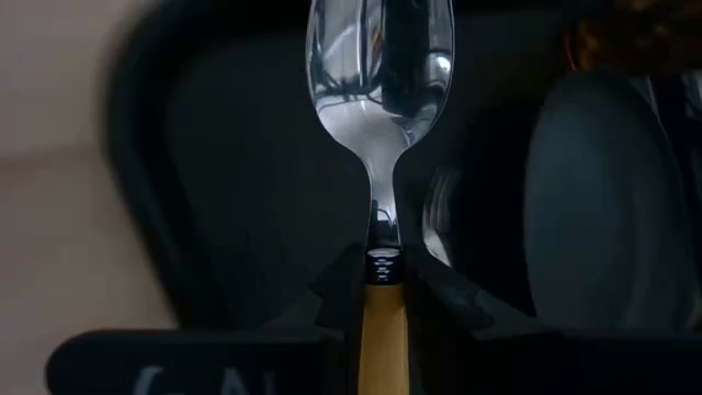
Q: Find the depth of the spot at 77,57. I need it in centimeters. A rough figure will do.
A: Close to 14 cm.
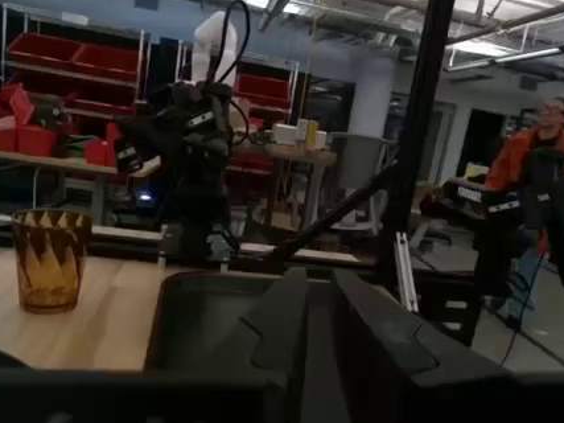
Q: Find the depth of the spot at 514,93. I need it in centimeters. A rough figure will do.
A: Close to 469 cm.
